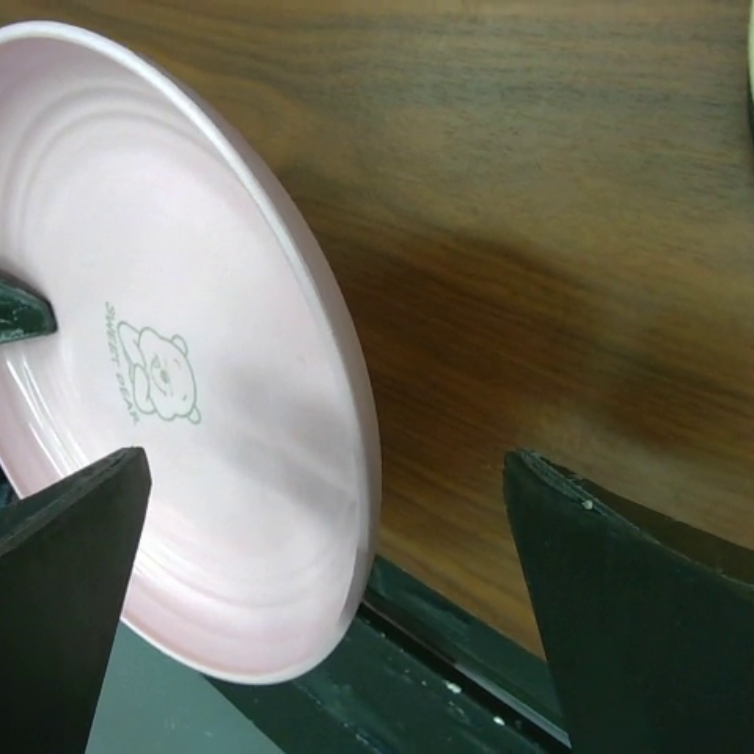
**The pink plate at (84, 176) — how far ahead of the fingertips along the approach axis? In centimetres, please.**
8.7

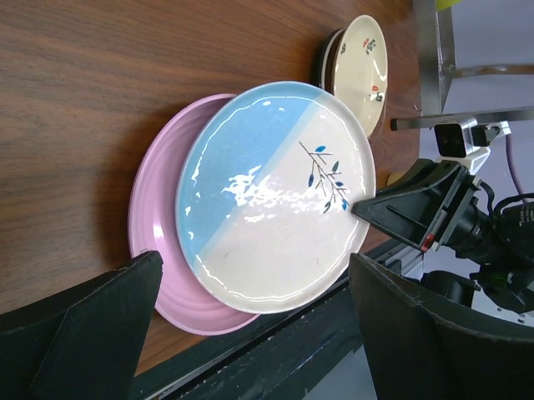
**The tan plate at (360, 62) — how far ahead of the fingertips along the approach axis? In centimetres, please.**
34.2

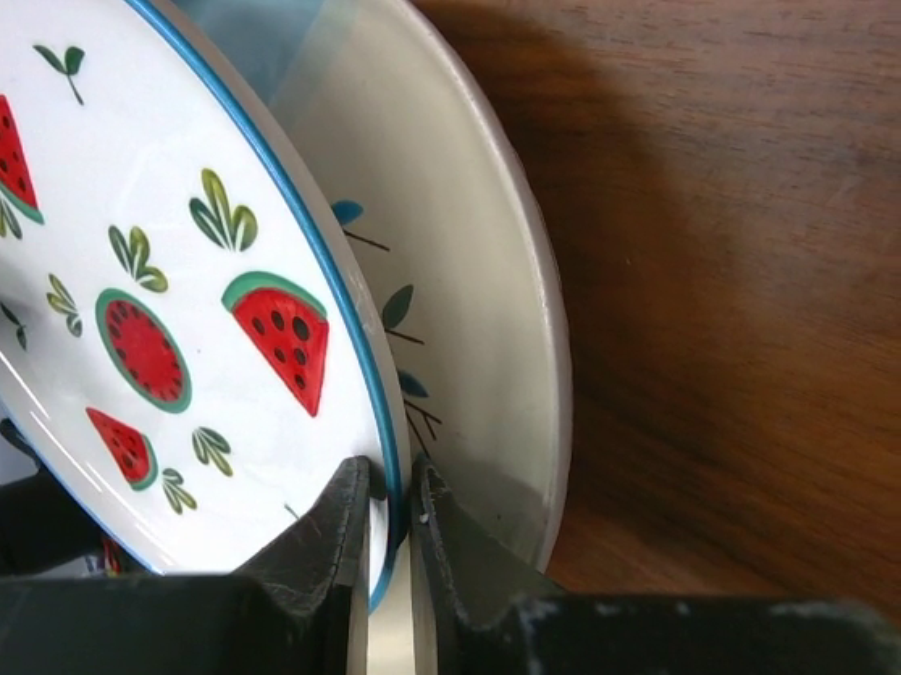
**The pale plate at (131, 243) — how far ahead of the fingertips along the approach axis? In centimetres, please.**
4.7

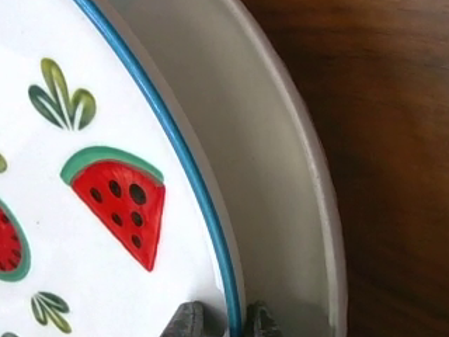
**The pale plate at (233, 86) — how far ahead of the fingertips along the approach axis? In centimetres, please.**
2.9

